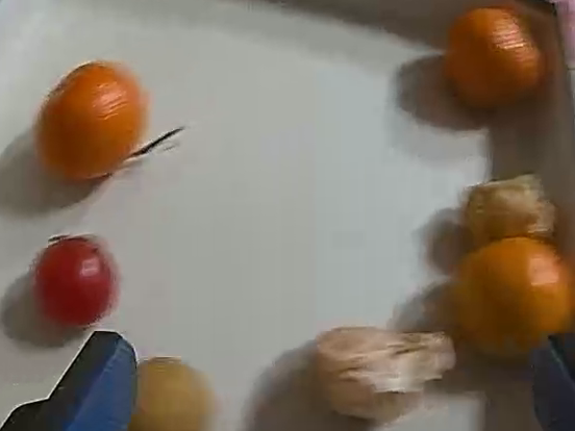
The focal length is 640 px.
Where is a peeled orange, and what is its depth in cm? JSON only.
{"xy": [380, 366], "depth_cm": 15.0}
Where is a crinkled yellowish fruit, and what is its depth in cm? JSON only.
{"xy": [510, 207], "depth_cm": 18.9}
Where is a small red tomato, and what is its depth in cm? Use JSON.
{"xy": [75, 280], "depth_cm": 15.4}
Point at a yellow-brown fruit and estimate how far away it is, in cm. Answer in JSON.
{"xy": [166, 410], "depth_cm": 13.7}
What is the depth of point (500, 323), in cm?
16.8
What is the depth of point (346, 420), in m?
0.167
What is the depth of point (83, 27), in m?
0.227
